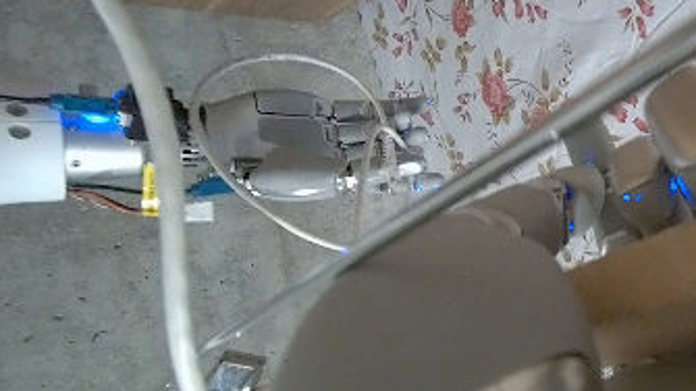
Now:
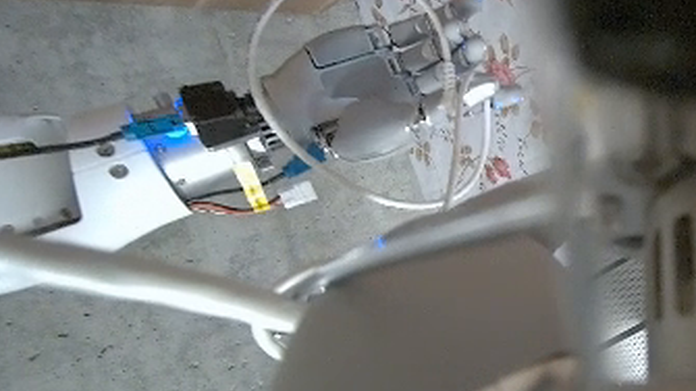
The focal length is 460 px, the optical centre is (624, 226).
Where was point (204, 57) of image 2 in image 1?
[210, 58]
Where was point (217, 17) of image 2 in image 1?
[225, 21]
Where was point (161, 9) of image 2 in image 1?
[171, 11]
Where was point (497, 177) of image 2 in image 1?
hidden
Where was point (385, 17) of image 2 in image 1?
[386, 28]
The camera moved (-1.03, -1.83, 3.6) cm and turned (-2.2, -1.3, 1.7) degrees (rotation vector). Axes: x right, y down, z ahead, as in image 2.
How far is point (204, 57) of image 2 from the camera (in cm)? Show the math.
Match in image 1: (210, 58)
Lens distortion: small, but non-square pixels can throw off triangulation
Estimated depth ≈ 68.3 cm
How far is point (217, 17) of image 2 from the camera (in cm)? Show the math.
Match in image 1: (225, 21)
Lens distortion: small, but non-square pixels can throw off triangulation
Estimated depth ≈ 69.8 cm
